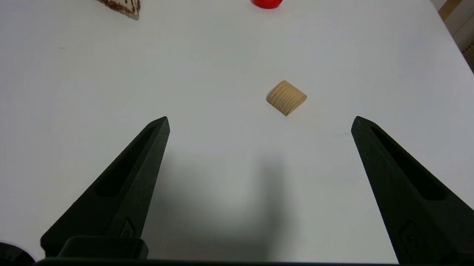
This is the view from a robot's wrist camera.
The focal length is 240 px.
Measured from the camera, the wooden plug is 26 centimetres away.
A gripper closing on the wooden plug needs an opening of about 3 centimetres.
